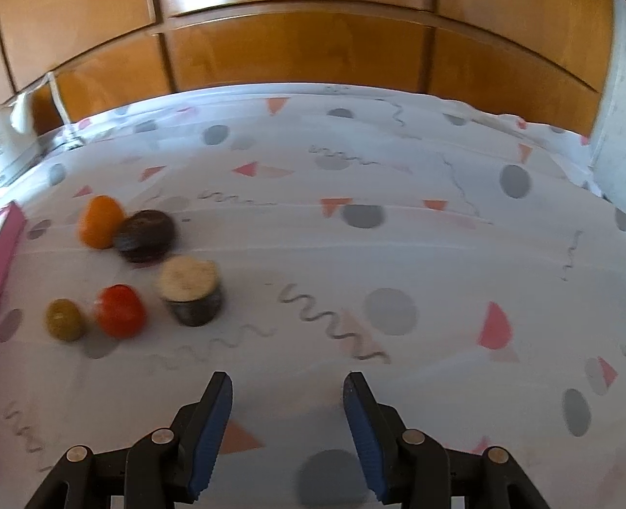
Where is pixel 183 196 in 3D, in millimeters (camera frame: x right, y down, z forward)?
(-108, -52, 234)

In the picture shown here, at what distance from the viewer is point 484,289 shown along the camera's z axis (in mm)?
169

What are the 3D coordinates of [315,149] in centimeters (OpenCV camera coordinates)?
(0.4, -10.6, 28.9)

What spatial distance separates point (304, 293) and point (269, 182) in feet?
0.396

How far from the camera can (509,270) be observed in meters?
0.181

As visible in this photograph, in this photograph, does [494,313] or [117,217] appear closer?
[494,313]

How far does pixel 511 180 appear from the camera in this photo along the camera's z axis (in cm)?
22.4

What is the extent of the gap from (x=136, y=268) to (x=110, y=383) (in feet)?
0.269

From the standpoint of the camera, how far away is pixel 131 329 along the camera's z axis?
0.131 m

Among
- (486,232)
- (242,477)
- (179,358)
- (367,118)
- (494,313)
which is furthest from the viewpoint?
(367,118)

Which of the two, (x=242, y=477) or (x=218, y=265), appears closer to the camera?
(x=242, y=477)

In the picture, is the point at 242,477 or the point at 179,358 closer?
the point at 242,477

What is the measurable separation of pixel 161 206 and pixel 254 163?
0.314 ft

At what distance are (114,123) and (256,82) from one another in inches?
9.66

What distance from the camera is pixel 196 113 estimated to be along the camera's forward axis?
0.305 metres

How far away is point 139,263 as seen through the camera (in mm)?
176

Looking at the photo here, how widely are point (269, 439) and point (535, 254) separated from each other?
0.231m

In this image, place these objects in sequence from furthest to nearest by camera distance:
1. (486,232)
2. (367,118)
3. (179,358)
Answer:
(367,118) → (486,232) → (179,358)

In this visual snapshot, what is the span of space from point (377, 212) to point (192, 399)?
0.171 metres

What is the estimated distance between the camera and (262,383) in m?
0.124

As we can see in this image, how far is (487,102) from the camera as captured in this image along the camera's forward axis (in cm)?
38.5

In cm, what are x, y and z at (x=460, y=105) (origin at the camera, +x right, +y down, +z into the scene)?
(22.7, -23.4, 37.7)

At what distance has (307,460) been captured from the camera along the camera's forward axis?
0.326ft
